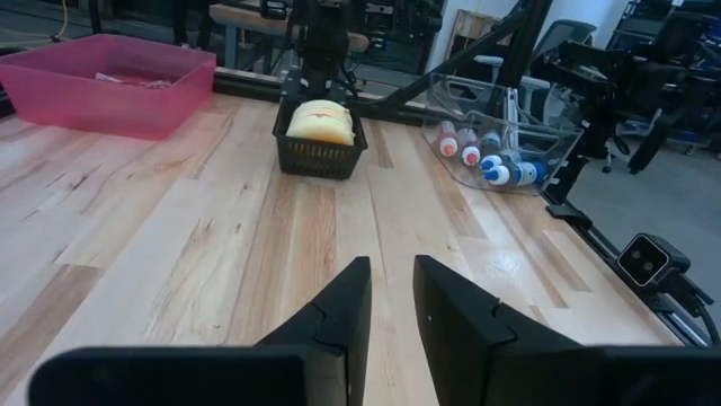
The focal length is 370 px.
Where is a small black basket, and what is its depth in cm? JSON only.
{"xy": [311, 158], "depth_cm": 44.5}
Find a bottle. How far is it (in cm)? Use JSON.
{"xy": [519, 174], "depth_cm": 54.1}
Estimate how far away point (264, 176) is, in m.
0.443
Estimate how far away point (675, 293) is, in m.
0.355
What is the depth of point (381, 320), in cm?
28.6
